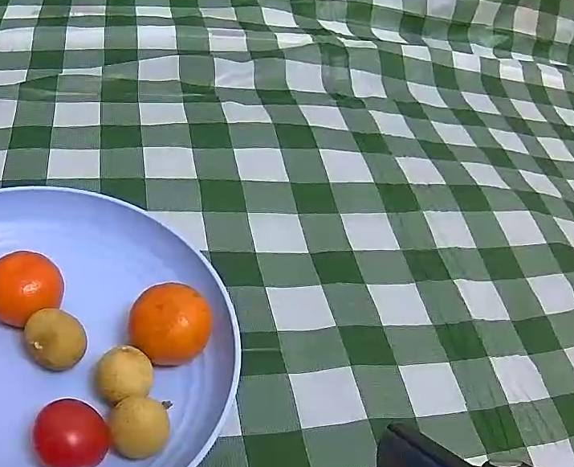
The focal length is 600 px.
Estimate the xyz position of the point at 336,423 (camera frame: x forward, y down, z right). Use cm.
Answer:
(27.6, 8.9, 2.5)

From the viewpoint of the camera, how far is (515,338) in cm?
34.6

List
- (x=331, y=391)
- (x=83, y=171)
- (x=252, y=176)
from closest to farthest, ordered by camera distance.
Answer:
(x=331, y=391), (x=83, y=171), (x=252, y=176)

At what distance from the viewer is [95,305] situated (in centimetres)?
29.0

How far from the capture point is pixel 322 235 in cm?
37.8

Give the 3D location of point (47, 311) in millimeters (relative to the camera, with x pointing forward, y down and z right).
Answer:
(254, 35, -107)

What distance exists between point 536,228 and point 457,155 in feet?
0.301

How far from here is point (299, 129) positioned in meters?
0.441

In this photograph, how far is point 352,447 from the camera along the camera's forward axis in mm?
268

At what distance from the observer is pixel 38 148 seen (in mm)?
372

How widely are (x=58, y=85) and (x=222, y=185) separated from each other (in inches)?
6.10

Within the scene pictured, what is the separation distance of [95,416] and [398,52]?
1.473 feet

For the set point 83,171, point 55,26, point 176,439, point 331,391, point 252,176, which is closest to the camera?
point 176,439

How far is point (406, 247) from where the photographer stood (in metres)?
0.385

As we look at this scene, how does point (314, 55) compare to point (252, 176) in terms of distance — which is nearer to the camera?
point (252, 176)

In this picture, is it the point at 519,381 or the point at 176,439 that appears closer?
the point at 176,439

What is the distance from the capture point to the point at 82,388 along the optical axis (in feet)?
0.837

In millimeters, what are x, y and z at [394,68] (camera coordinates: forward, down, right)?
(543, -153, 104)

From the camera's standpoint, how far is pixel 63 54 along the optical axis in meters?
0.464

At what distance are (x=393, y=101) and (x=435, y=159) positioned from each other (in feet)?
0.273

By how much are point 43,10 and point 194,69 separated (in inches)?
6.86

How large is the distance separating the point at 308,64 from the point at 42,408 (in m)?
0.371

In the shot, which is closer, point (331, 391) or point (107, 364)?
point (107, 364)
